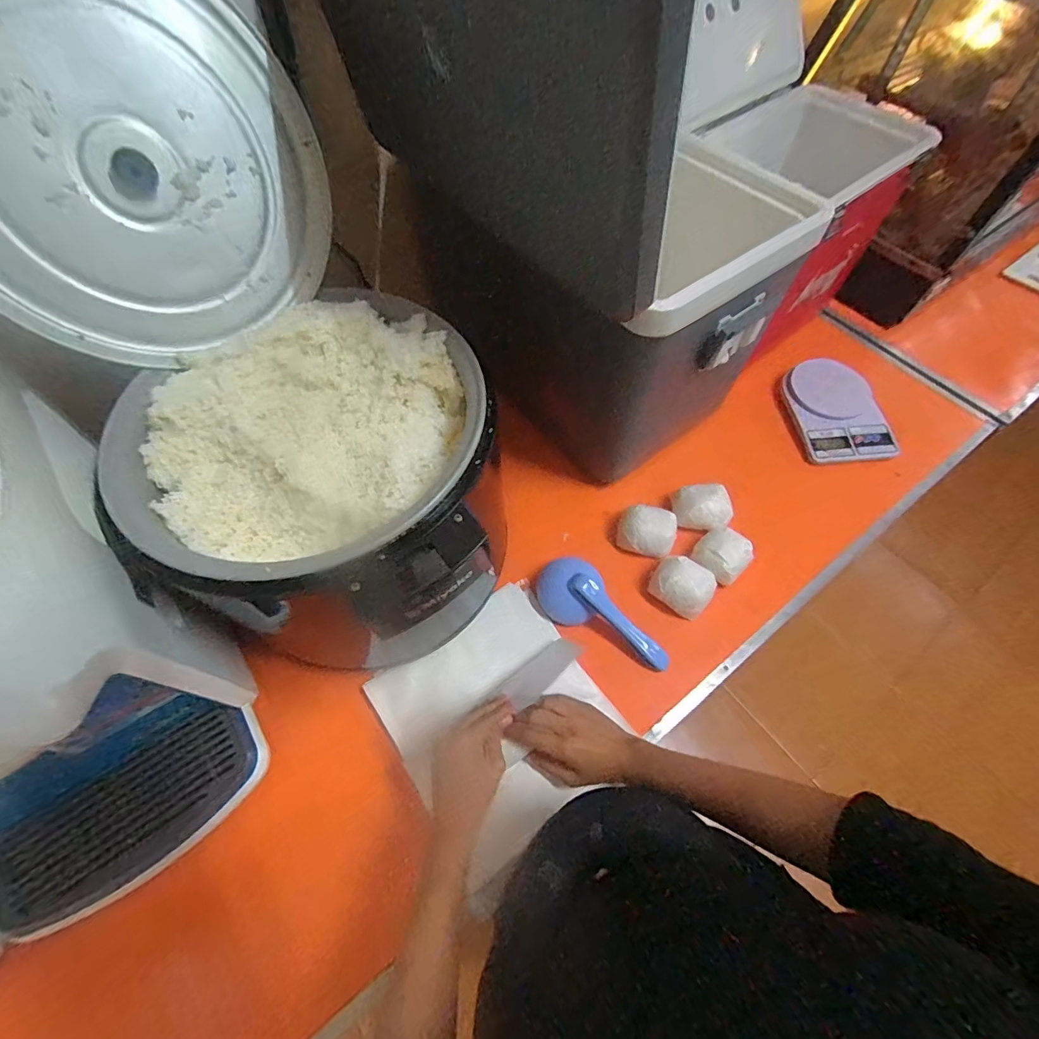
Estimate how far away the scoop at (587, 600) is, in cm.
65.2
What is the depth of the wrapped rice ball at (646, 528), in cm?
70.7
